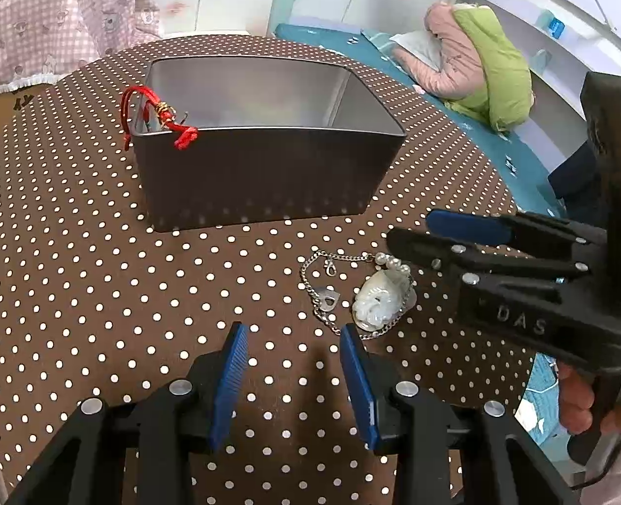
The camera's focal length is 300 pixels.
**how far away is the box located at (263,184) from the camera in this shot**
15.5 cm

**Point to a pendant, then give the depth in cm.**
(374,302), 16.0 cm

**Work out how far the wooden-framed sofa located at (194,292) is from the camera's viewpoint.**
I don't see any wooden-framed sofa in this image.

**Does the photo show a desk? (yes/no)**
yes

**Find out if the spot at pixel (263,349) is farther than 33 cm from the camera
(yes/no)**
no

